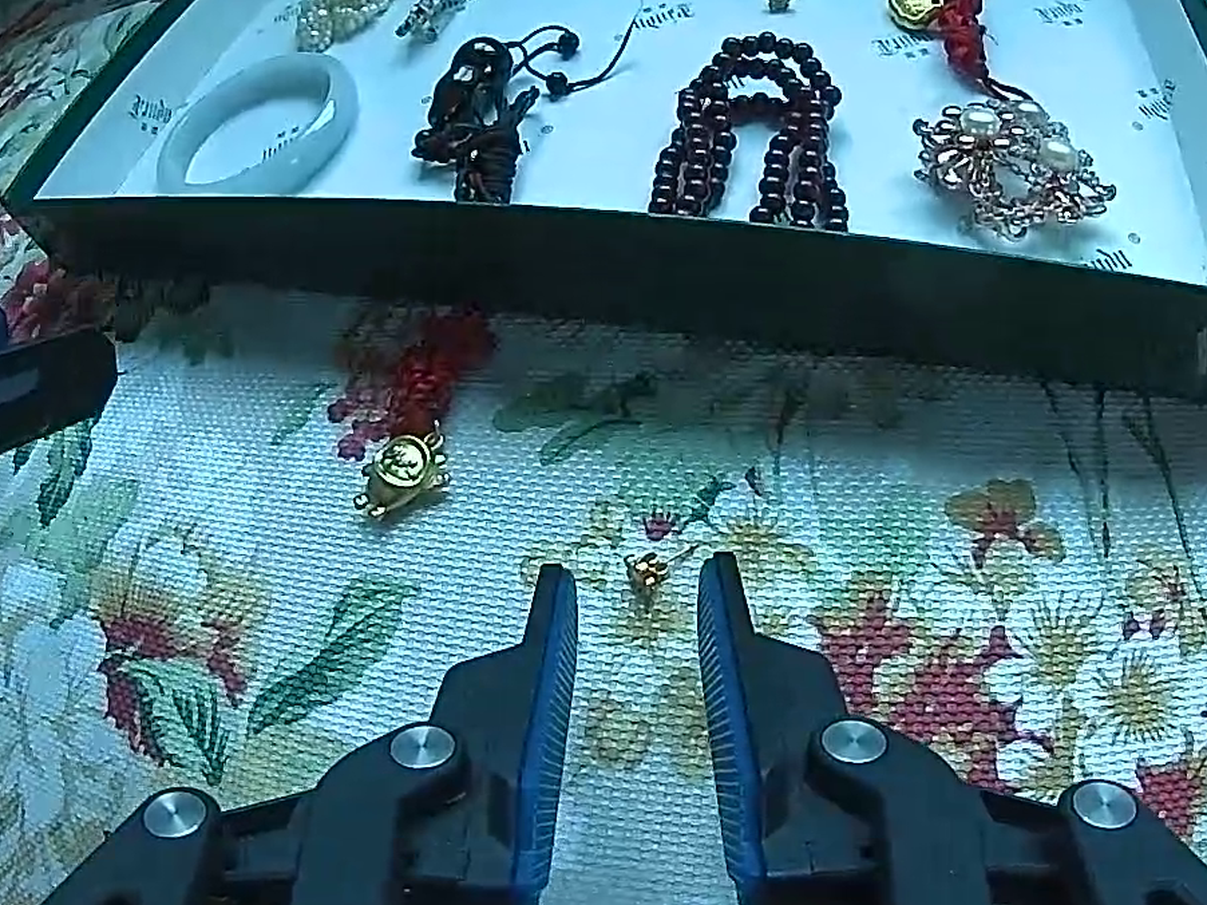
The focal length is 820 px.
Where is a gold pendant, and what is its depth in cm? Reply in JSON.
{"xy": [410, 470], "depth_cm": 15.3}
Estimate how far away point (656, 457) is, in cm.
15.4
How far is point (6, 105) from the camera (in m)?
0.30
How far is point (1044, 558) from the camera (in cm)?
13.2
